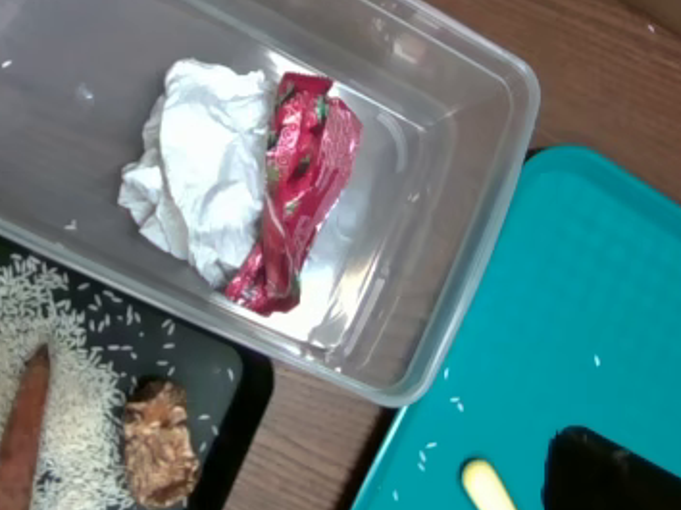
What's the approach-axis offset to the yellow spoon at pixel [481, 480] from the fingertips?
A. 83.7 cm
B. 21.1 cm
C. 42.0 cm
B. 21.1 cm
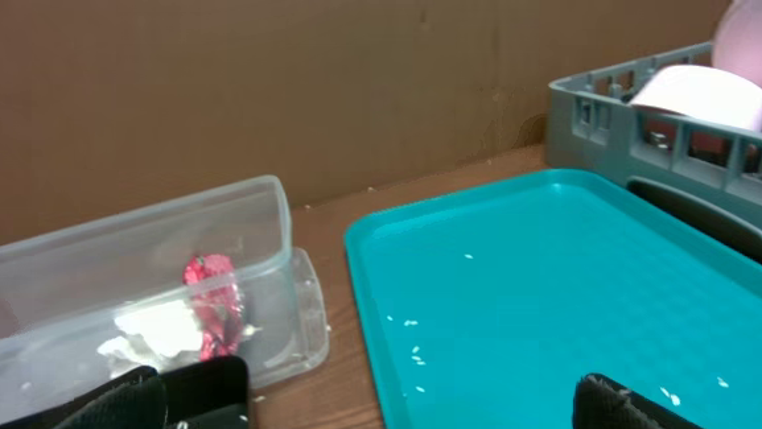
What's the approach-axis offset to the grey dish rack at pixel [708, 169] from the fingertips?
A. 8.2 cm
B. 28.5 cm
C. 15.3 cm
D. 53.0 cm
B. 28.5 cm
